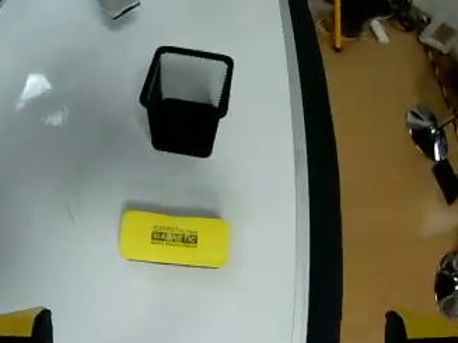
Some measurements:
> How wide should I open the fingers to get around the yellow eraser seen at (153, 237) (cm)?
4.9
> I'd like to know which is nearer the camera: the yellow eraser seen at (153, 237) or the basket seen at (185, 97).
yellow eraser
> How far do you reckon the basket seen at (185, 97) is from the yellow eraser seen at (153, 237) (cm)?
16.8
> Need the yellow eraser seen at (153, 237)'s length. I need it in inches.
4.2
